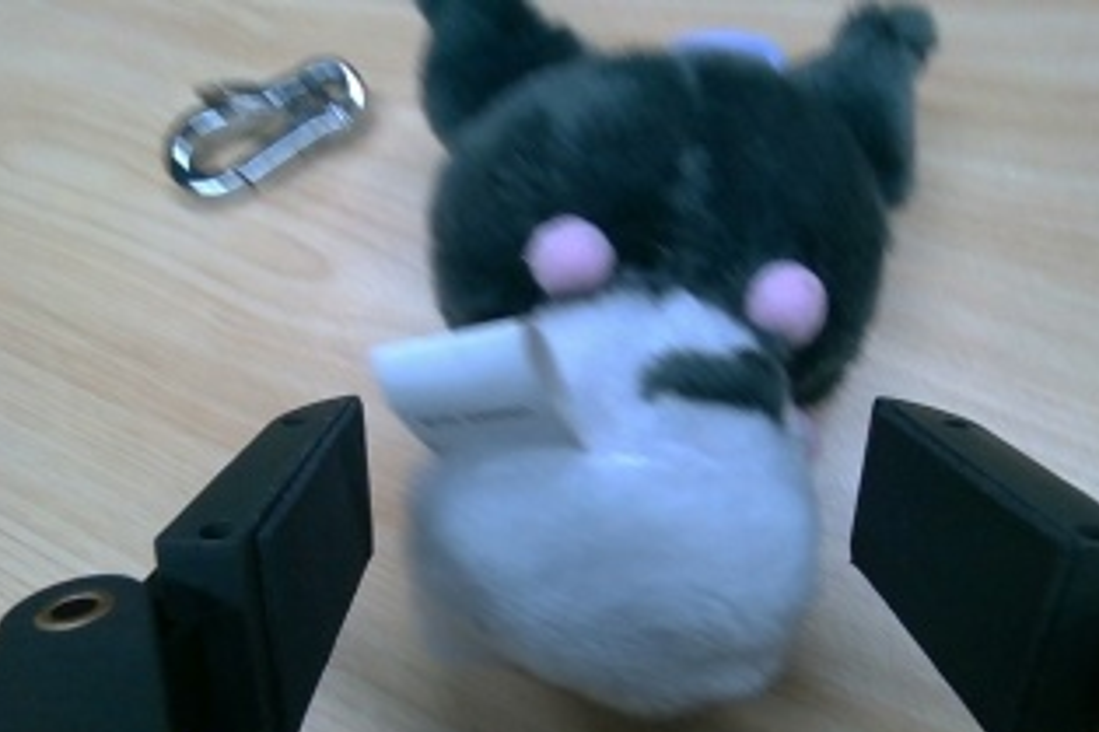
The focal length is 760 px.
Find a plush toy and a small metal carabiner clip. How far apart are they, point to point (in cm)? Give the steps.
Plush toy: at (673, 183), depth: about 10.4 cm
Small metal carabiner clip: at (257, 124), depth: about 18.1 cm
Difference across the image: about 9.5 cm
Depth difference = 18.1 - 10.4 = 7.7 cm
Total distance = sqrt(difference across the image^2 + depth difference^2) = sqrt(9.5^2 + 7.7^2) = 12.2 cm
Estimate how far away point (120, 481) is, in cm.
14.5
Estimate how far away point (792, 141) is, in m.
0.105
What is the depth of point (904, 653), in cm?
11.7
